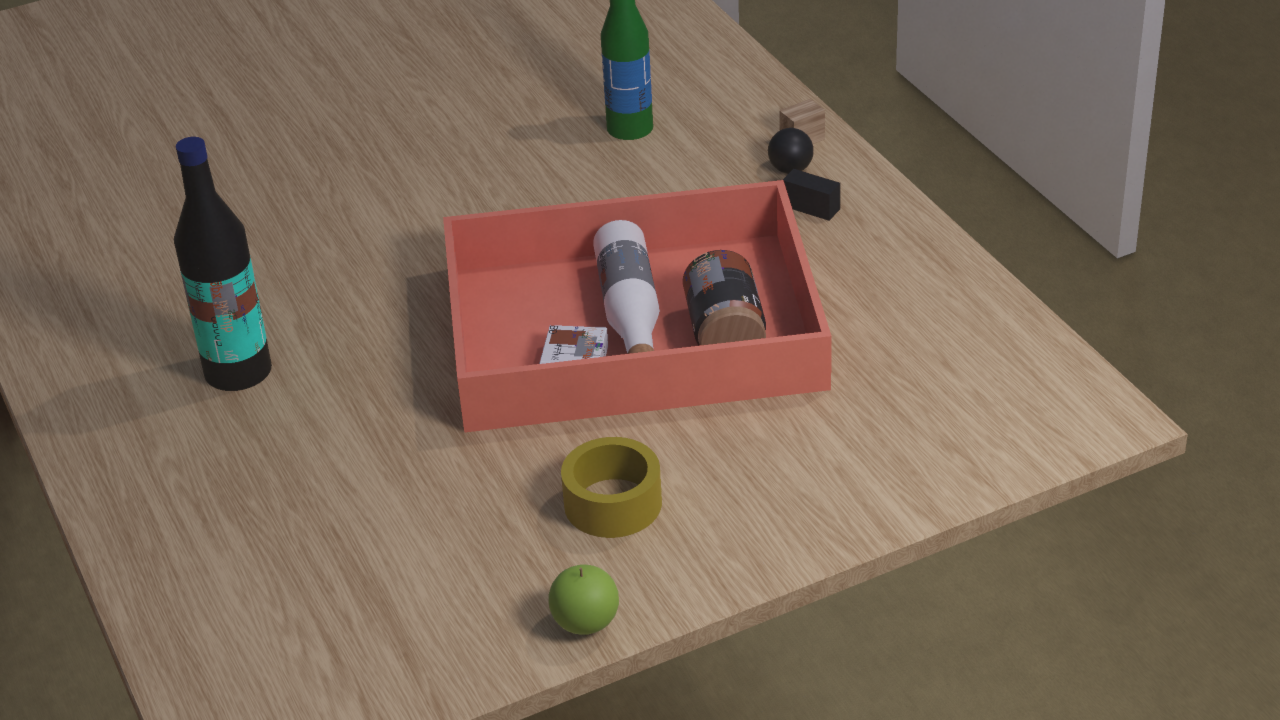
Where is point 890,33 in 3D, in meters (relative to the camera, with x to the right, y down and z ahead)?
(0.534, -0.696, 4.615)

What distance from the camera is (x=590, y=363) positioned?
90.24 inches

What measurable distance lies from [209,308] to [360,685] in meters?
0.501

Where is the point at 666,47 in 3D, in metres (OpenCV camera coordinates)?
(0.036, -0.423, 2.934)

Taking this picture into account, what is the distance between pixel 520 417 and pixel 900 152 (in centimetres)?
209.1

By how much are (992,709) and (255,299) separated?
133.2 centimetres

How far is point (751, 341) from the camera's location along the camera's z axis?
2.308m

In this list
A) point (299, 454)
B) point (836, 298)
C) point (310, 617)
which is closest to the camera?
point (310, 617)

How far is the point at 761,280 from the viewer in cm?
251.1

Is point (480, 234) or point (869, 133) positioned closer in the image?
point (480, 234)

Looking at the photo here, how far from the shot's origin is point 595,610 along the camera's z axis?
2.050m

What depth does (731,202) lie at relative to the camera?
8.338ft

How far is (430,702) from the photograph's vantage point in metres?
2.030

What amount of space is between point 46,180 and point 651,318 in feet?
2.833

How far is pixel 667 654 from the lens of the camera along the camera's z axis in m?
2.089

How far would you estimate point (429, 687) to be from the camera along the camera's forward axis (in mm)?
2044

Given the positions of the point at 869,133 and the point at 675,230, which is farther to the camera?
the point at 869,133

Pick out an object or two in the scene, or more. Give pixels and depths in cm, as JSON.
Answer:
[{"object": "block", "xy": [813, 194], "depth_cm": 259.2}, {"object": "ball", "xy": [790, 150], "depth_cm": 264.4}]
